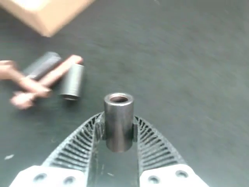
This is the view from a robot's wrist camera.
**Question:** Next: overall length of the dark steel sleeve at [118, 107]. (in inches)
**Answer:** 1.5

**Question:** Estimate the dark steel sleeve at [118, 107]'s real width, not how big it looks in the image. (in inches)
**Answer:** 0.7

**Question:** From this vantage point, how far off is the dark steel sleeve at [118, 107], in inches?
**Answer:** 4.1

